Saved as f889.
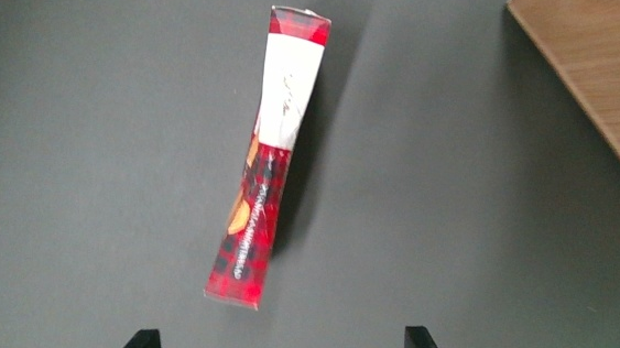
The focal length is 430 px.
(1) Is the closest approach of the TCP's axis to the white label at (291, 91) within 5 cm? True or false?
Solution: False.
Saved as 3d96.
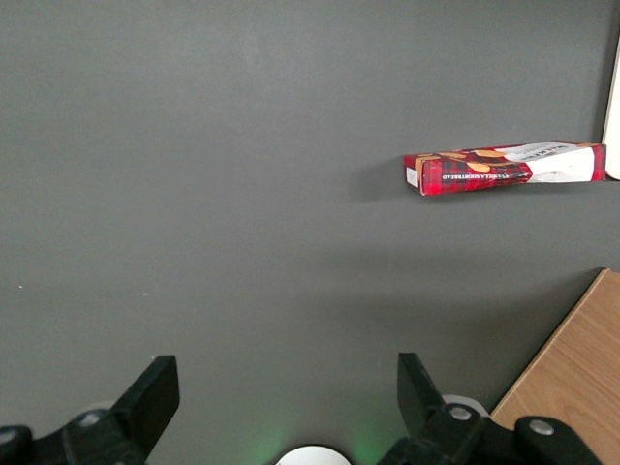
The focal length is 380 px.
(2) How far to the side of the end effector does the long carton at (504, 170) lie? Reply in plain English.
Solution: The sideways correction needed to align the end effector with the long carton at (504, 170) is 23.1 cm right.
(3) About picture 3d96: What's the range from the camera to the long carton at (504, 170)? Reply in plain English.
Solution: The distance from the camera to the long carton at (504, 170) comes out to 42.6 cm.
